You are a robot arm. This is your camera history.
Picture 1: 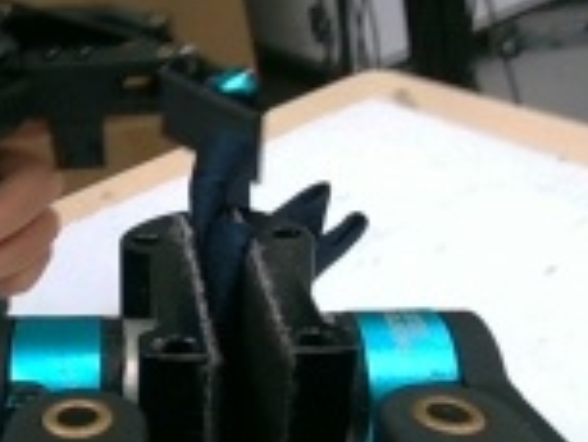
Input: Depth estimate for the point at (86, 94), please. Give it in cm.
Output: Roughly 24.6 cm.
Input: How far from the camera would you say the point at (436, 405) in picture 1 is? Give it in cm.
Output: Roughly 7.5 cm.
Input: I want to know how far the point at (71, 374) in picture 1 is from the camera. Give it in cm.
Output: Roughly 8.1 cm.
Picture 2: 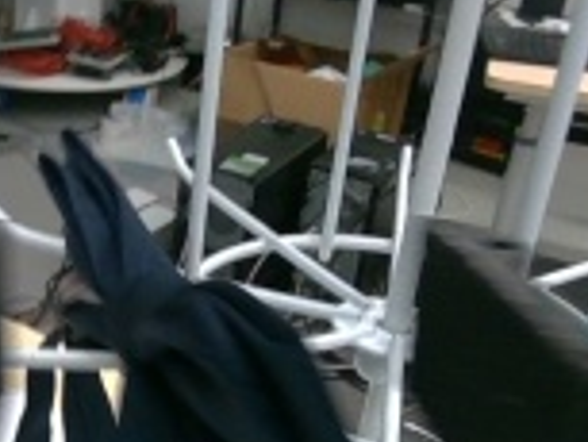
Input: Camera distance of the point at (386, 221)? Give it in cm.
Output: Roughly 181.6 cm.
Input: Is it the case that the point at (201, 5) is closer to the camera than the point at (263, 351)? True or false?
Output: False.
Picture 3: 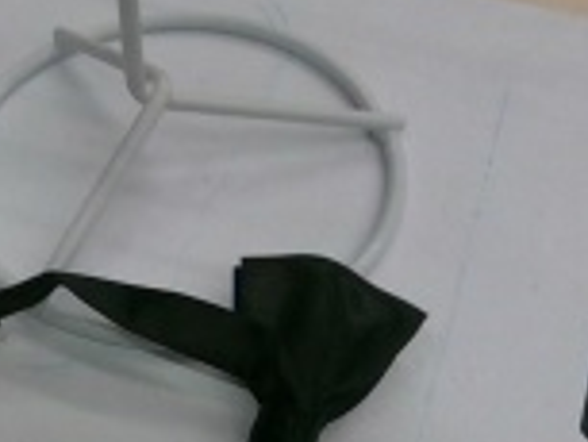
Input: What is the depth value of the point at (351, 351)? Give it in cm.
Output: Roughly 20.0 cm.
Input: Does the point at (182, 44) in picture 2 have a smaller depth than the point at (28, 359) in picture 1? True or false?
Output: False.
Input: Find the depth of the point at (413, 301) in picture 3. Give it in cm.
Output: Roughly 22.9 cm.
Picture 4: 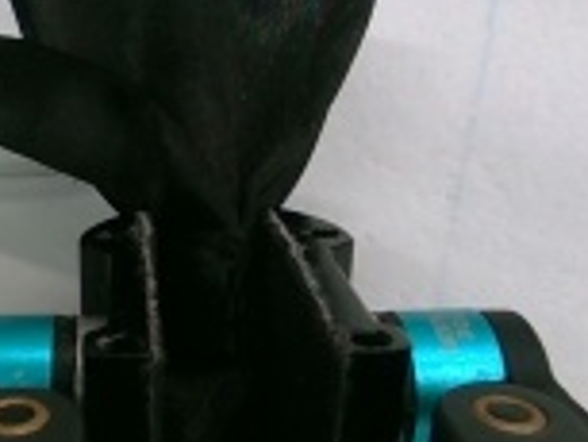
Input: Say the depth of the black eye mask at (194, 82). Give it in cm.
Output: Roughly 9.3 cm.
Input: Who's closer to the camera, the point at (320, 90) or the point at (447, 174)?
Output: The point at (320, 90).
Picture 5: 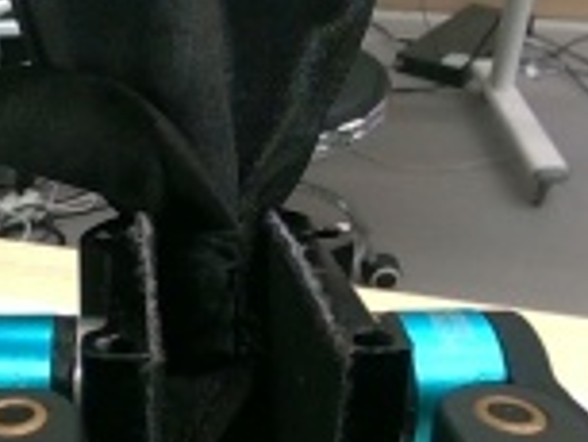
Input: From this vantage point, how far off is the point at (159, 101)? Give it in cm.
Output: Roughly 10.4 cm.
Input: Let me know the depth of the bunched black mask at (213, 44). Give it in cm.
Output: Roughly 10.7 cm.
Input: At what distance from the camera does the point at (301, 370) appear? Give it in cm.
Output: Roughly 8.9 cm.
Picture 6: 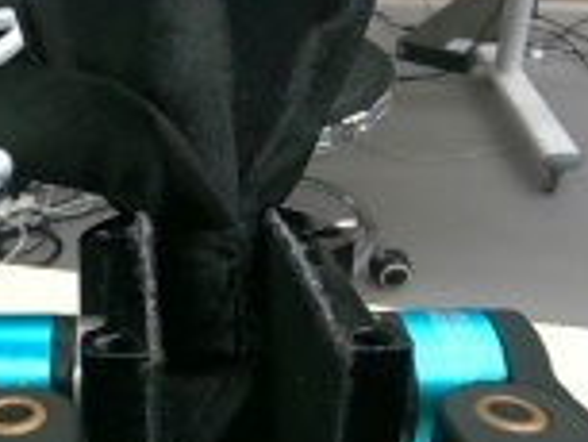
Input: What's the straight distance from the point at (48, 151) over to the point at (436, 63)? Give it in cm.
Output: Roughly 207.7 cm.
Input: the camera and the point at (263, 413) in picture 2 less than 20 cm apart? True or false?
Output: True.
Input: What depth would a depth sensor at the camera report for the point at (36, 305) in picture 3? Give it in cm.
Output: Roughly 21.3 cm.
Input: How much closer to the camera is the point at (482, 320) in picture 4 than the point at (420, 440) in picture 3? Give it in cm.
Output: 11.4 cm.
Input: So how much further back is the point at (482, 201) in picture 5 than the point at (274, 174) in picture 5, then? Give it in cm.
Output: Roughly 163.4 cm.
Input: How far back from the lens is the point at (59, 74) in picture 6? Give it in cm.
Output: Roughly 9.5 cm.
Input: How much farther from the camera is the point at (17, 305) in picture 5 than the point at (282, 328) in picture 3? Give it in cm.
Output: 23.1 cm.
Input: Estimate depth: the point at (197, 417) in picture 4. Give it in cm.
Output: Roughly 8.7 cm.
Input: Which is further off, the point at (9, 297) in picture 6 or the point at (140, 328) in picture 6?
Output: The point at (9, 297) in picture 6.
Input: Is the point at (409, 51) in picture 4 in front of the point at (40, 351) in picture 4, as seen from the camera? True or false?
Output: False.
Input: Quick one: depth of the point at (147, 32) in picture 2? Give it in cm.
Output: Roughly 318.0 cm.
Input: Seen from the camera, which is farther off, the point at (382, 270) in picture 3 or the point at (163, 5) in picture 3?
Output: The point at (163, 5) in picture 3.
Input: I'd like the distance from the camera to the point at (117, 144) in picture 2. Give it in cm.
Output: Roughly 267.0 cm.
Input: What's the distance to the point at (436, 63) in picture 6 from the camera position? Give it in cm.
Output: Roughly 211.3 cm.
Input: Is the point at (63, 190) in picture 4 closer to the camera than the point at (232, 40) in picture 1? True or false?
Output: True.
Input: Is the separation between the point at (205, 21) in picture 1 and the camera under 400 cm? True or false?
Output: True.
